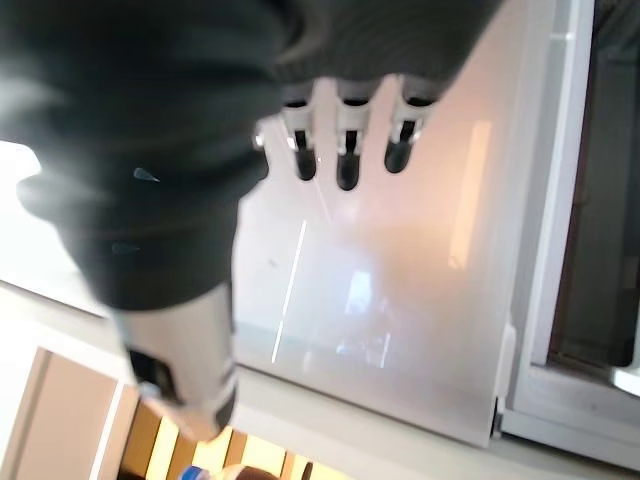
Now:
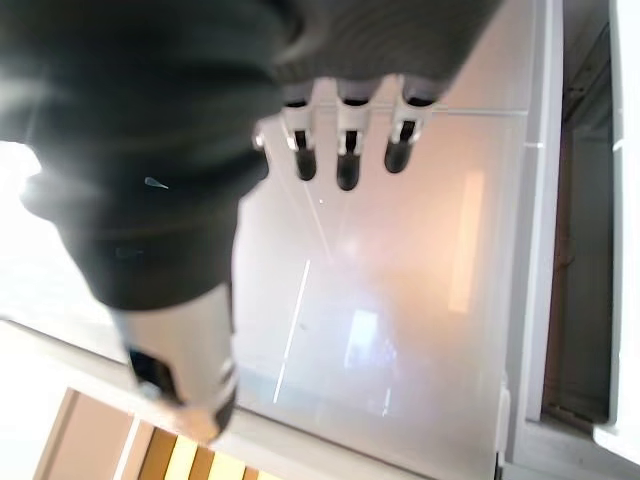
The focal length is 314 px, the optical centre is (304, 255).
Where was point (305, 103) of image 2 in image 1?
on the gripper
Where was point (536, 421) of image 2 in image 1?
[542, 365]
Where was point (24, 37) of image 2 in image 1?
on the gripper
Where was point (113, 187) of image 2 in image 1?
on the gripper
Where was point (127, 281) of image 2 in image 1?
on the gripper
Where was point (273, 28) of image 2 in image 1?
on the gripper
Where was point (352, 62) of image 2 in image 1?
on the gripper
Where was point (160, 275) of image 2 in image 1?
on the gripper
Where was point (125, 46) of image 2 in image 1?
on the gripper
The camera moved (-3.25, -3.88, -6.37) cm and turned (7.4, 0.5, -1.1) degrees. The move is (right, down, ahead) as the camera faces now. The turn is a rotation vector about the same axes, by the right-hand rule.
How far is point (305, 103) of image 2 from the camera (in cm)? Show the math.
In image 1: it moves with the camera, so can't triangulate
Depth by eye ~ 14.7 cm
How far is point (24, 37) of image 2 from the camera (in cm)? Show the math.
In image 1: it moves with the camera, so can't triangulate
Depth by eye ~ 4.3 cm
